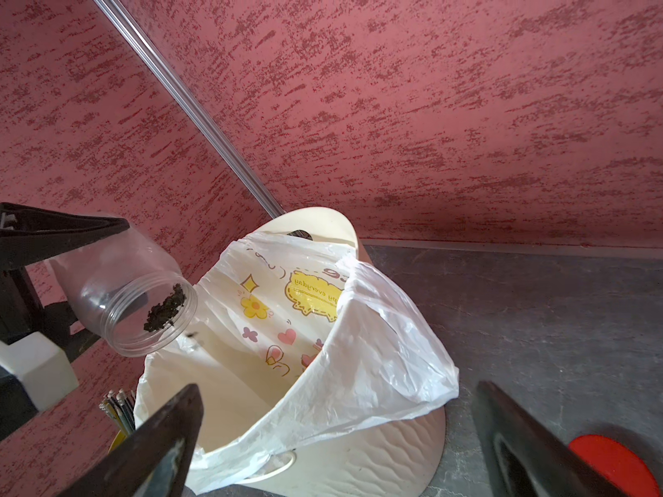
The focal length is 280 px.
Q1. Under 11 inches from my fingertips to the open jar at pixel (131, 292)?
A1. Yes

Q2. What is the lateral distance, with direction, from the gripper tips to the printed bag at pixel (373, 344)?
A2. Right 1.0 inches

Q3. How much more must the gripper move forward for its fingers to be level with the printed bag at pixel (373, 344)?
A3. Approx. 3.3 inches

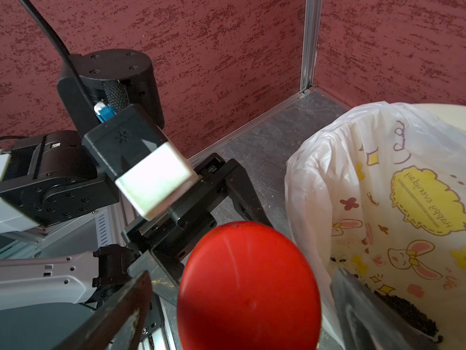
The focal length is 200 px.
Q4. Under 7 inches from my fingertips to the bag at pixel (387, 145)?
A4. No

